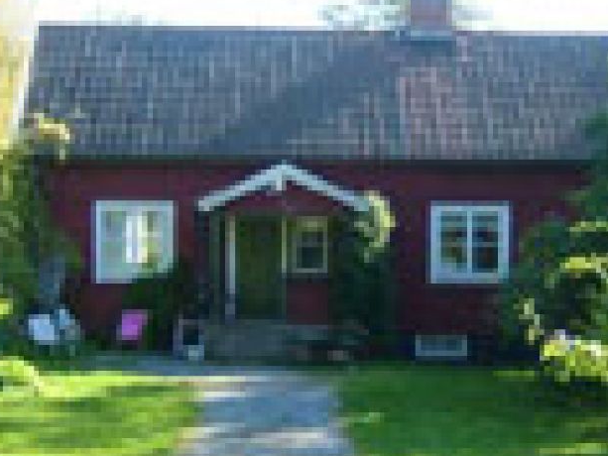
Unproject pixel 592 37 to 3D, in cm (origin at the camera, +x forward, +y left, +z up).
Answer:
(2816, -599, 397)

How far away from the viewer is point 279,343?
23.1 metres

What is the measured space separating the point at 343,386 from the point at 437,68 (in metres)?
9.60

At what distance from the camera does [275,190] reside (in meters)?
23.5

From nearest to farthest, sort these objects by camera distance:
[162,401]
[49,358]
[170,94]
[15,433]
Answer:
[15,433] < [162,401] < [49,358] < [170,94]

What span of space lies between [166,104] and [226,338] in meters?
4.89

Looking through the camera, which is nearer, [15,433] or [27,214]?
[15,433]

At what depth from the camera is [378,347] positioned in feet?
77.6

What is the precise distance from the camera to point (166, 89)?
25828 mm

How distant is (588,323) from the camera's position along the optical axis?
57.7ft

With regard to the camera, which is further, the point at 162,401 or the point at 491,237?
the point at 491,237

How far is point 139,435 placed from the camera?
14644 mm

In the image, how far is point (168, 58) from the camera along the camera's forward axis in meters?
26.8

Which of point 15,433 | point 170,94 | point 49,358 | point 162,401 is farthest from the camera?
point 170,94

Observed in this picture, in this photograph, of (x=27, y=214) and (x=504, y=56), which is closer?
(x=27, y=214)

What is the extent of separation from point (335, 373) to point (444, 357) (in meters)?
3.58

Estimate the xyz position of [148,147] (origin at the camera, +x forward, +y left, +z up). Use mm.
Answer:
(24315, 2758, 1432)

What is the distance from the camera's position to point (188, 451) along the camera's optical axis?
1377 centimetres

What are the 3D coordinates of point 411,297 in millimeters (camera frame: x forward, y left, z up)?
(24616, -1941, -1267)

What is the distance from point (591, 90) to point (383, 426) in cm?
1262

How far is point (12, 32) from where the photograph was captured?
33359 mm

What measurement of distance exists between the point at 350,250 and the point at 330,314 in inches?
51.7

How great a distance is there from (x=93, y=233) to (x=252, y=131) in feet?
11.2
